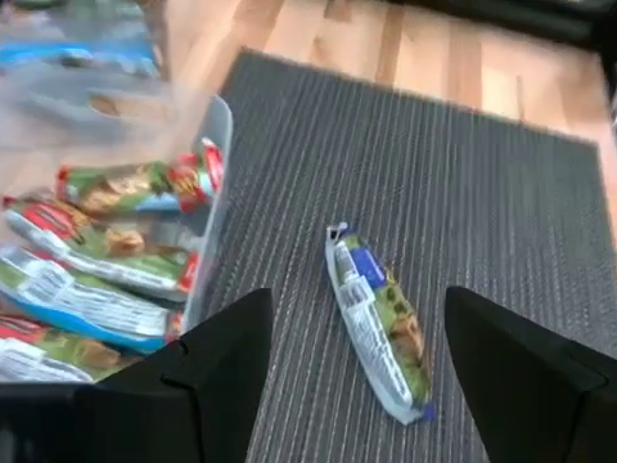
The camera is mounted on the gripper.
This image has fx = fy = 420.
In the pointing direction, the distance still to close between the jaws and the bar at x=378, y=320 is 5.4 inches.
With respect to the fingers, the bar at x=378, y=320 is located on the right.
In the eye-in-hand camera, the up/down gap between the gripper's aim and the bar at x=378, y=320 is 3.4 inches down.
